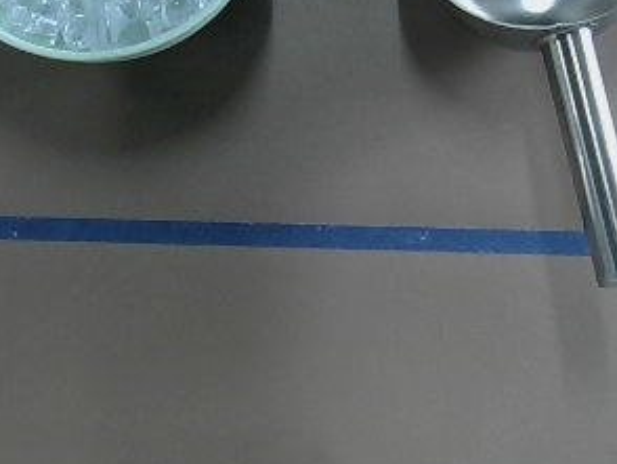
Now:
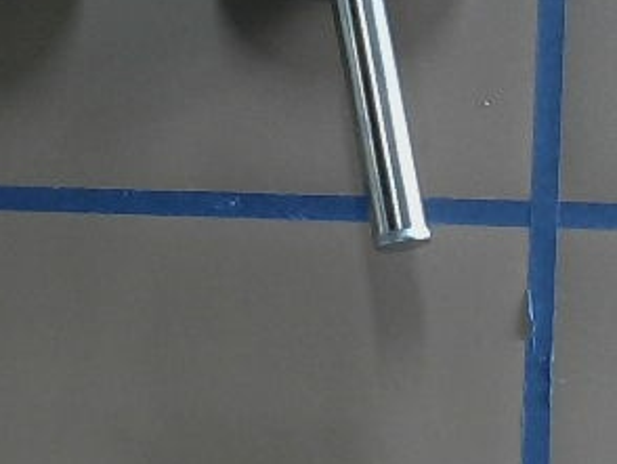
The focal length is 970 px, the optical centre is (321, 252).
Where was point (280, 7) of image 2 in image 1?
[468, 51]
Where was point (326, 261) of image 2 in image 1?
[513, 292]
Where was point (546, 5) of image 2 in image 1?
out of view
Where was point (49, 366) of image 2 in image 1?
[248, 394]
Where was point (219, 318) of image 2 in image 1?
[412, 346]
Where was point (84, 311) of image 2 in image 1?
[282, 342]
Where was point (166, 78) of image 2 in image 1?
[357, 119]
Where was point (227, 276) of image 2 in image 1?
[420, 306]
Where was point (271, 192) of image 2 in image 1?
[460, 227]
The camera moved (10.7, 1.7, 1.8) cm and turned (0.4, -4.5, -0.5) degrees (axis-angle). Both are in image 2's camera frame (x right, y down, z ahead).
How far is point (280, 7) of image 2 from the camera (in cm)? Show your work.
In image 1: (468, 51)
Lens distortion: small
Corrected for the turn = (468, 51) rotated by (-0.4, 4.5, 0.5) degrees = (549, 57)
Parallax in x = 549 − 280 = 269 px
Pixels from centre = 549 − 321 = 228 px
Depth = (focal length × move right − pixels from centre × move ahead) / parallax = (970 × 10.7 − 228 × 1.8) / 269 = (10379 − 410.4) / 269 = 9968.6 / 269 = 37.1 cm
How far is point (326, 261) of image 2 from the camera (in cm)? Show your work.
In image 1: (513, 292)
Lens distortion: small
Corrected for the turn = (513, 292) rotated by (-0.4, 4.5, 0.5) degrees = (593, 302)
Parallax in x = 593 − 326 = 267 px
Pixels from centre = 593 − 321 = 272 px
Depth = (focal length × move right − pixels from centre × move ahead) / parallax = (970 × 10.7 − 272 × 1.8) / 267 = (10379 − 489.6) / 267 = 9889.4 / 267 = 37.0 cm
